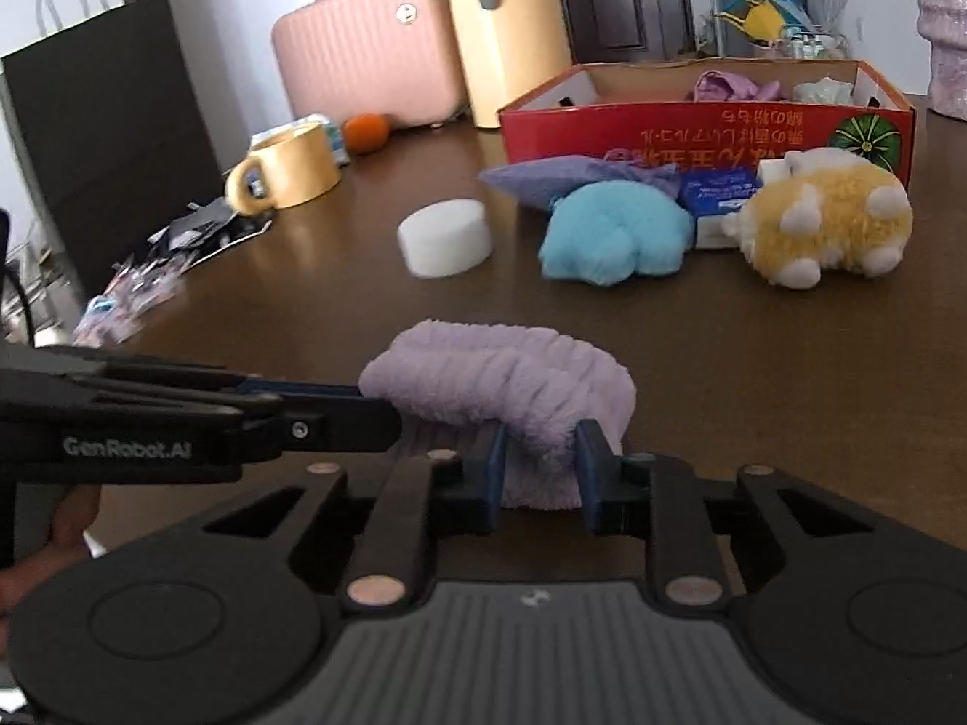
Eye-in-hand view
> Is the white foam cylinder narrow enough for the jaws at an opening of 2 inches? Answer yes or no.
no
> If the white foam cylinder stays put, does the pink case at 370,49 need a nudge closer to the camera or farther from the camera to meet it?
closer
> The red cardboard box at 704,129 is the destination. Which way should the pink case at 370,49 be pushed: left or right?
right
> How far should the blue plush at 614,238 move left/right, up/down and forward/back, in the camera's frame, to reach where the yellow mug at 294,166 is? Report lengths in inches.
left by 12.4 inches, up by 4.6 inches and forward by 10.2 inches
